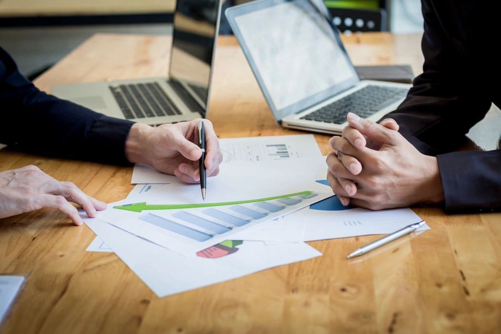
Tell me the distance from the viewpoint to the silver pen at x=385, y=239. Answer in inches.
38.2

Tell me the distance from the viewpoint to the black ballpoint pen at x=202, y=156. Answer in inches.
44.5

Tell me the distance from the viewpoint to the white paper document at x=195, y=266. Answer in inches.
37.1

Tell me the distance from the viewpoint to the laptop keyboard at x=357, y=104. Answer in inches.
55.3

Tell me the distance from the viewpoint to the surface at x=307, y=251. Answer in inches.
38.0

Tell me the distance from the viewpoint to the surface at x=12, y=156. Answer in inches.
51.6

